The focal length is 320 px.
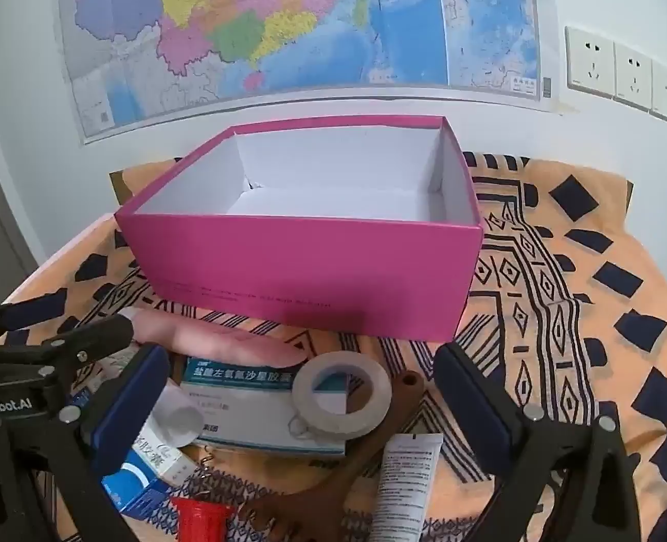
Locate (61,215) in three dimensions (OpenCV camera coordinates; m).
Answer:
(-0.882, -0.175, 0.743)

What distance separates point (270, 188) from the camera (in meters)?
0.450

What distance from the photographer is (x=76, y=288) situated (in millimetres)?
313

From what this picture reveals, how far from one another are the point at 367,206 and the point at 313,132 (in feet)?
0.388

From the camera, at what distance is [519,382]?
0.190 meters

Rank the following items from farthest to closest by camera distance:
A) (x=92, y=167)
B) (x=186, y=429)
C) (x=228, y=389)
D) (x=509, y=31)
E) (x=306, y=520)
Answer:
1. (x=92, y=167)
2. (x=509, y=31)
3. (x=228, y=389)
4. (x=186, y=429)
5. (x=306, y=520)

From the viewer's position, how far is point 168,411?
0.154 m

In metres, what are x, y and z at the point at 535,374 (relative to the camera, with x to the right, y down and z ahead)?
(0.152, 0.077, 0.192)

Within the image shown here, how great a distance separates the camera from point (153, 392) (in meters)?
0.083

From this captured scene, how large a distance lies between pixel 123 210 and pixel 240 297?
5.40 inches

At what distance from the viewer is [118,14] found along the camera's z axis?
331 mm

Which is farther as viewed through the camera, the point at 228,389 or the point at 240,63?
the point at 240,63

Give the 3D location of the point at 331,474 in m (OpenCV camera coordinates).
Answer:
(0.002, 0.114, 0.152)

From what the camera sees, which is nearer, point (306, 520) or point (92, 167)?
point (306, 520)

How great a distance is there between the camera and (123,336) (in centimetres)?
13.2

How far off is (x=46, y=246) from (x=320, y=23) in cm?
133.8

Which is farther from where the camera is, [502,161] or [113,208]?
[113,208]

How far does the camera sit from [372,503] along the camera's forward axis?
143 mm

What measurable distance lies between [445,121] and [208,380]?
0.346 m

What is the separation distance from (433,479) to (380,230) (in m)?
0.147

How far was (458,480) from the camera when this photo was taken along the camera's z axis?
147mm

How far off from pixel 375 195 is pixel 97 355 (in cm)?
36.3

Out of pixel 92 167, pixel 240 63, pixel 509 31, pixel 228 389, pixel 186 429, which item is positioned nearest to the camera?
pixel 186 429
